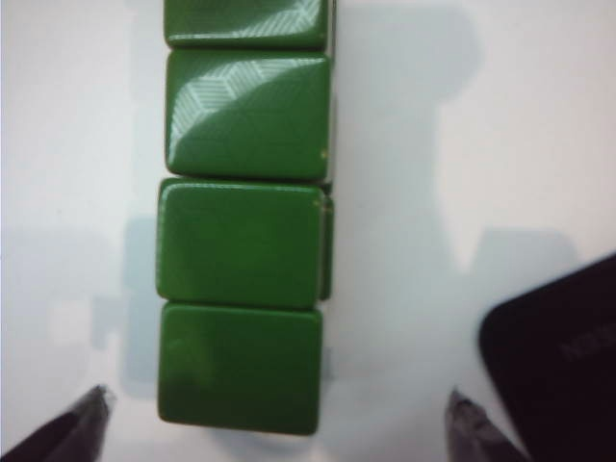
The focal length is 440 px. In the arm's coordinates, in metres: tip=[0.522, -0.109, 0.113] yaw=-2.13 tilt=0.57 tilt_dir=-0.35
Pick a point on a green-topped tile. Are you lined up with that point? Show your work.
Green-topped tile: pixel (248, 111)
Spot straight below the gripper: (289, 383)
Gap right in the image: about -0.012 m
Gap up in the image: about 0.070 m
Image right, in the arm's axes = (cos(yaw), sin(yaw)) = (cos(-2.13), sin(-2.13)) = (-0.531, -0.848)
Image up, in the arm's axes = (-sin(yaw), cos(yaw)) = (0.848, -0.531)
Move = gap right * image right + gap up * image up = -0.012 * (-0.531, -0.848) + 0.070 * (0.848, -0.531) = (0.066, -0.027) m
Target = tip + move = (0.522, -0.109) + (0.066, -0.027) = (0.588, -0.136) m
Length of the move = sqrt(0.066^2 + (-0.027)^2) = 0.071 m
Lined up (within 0.02 m)? 0.071 >= 0.02, so no
